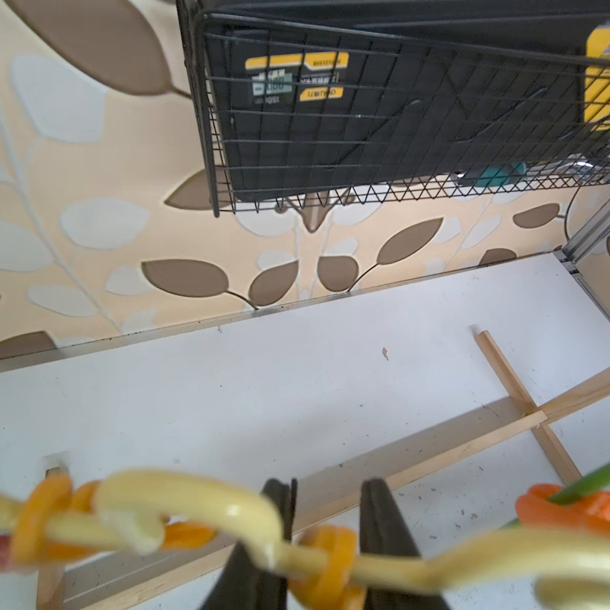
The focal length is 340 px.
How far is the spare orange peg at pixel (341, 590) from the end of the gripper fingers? Something like 1.1 inches.
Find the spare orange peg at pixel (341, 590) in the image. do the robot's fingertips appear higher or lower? The robot's fingertips are higher in the image.
